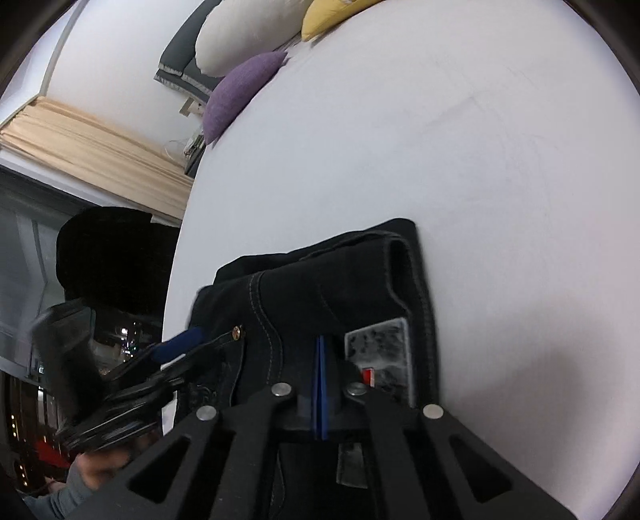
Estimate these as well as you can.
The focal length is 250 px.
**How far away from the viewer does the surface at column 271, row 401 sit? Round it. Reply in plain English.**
From the lens, the surface at column 271, row 401 is about 8cm away.

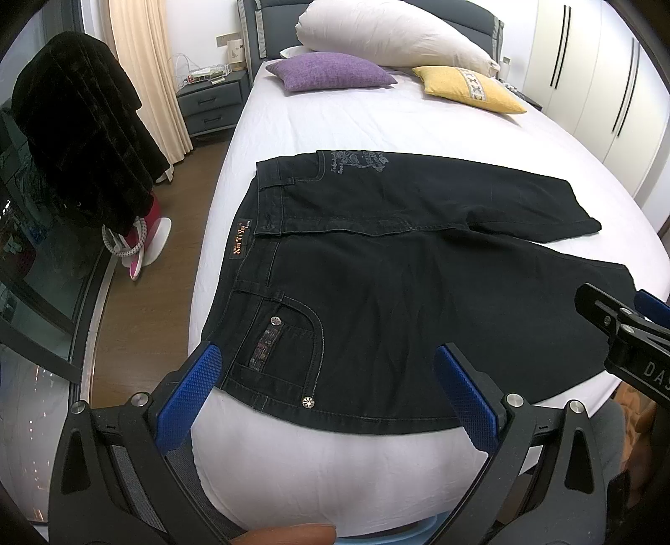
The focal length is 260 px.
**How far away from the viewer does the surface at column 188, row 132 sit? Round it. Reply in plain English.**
From the lens, the surface at column 188, row 132 is about 158cm away.

